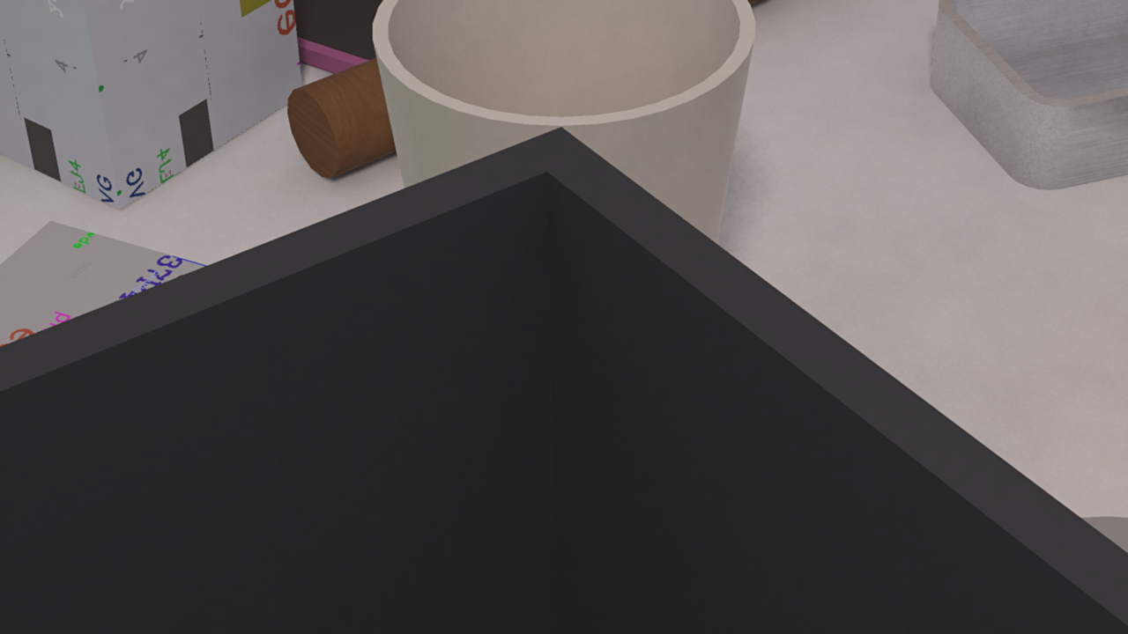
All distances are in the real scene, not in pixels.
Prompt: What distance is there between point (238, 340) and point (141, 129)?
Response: 31.5 cm

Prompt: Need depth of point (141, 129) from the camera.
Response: 53.0 cm

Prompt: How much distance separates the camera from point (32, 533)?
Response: 22.3 cm

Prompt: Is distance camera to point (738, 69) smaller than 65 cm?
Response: Yes

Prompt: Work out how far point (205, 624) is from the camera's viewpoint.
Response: 24.7 cm

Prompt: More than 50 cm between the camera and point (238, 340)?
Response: No

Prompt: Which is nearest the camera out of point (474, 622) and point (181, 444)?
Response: Point (181, 444)

